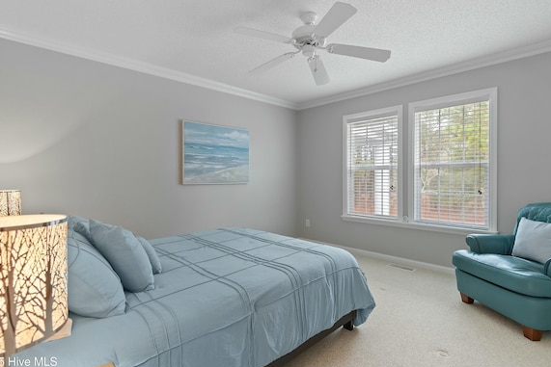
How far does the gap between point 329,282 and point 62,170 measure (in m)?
2.84

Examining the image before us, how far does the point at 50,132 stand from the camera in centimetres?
290

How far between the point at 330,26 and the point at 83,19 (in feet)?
6.90

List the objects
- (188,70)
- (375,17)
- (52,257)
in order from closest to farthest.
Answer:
(52,257), (375,17), (188,70)

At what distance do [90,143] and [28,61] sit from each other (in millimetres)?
900

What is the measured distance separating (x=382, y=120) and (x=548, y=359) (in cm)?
316

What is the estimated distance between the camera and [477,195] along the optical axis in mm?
3459

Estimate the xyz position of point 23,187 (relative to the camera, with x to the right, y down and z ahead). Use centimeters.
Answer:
(-238, 3, 276)

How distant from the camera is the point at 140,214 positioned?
11.5ft

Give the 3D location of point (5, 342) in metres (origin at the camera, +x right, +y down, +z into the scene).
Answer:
(-0.56, 0.33, 0.62)

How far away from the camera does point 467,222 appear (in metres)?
3.54

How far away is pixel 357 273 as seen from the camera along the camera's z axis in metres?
2.32

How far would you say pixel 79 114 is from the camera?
120 inches

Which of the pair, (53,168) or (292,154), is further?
(292,154)

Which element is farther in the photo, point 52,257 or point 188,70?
point 188,70

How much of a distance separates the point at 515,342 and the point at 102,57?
4590 millimetres

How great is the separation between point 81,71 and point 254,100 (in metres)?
2.38

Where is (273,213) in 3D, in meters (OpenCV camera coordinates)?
(-0.03, 0.52, 5.09)

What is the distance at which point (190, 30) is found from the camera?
264 cm

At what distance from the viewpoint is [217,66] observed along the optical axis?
3528 millimetres

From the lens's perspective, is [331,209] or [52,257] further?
[331,209]

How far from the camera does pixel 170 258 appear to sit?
7.12 feet

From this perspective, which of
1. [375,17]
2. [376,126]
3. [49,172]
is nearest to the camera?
[375,17]
